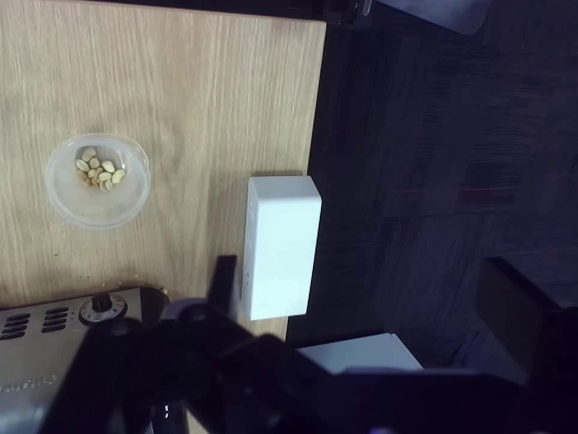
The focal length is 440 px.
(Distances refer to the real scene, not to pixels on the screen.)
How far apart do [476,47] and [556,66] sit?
0.38 meters

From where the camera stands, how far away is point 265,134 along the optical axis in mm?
523

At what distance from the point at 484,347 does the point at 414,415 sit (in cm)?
254.0

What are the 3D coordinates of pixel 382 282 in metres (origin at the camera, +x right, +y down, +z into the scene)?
(0.390, 0.275, 1.866)

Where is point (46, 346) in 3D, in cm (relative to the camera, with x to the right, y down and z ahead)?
(-24.4, 13.0, 43.7)

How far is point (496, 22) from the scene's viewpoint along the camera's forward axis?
1.48m

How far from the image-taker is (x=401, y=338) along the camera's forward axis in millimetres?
2073

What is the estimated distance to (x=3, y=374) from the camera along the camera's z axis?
0.40m

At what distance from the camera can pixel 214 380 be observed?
10.4 cm

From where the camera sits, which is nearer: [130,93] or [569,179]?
[130,93]

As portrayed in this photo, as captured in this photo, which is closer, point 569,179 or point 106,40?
point 106,40

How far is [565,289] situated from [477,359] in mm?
575

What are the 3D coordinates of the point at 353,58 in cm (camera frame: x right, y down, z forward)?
(20.0, -49.1, 137.8)

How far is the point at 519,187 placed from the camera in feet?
6.14

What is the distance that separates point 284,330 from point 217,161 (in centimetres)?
29.5

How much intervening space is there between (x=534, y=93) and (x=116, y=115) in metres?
1.67

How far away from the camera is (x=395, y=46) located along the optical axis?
140.4 centimetres

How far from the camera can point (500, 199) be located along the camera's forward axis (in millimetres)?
1873

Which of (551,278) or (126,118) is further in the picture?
(551,278)

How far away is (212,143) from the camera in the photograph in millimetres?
507

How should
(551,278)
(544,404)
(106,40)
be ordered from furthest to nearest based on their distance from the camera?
(551,278) > (106,40) > (544,404)

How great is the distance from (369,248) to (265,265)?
1272mm

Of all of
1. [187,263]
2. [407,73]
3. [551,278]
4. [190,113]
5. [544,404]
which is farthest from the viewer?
[551,278]
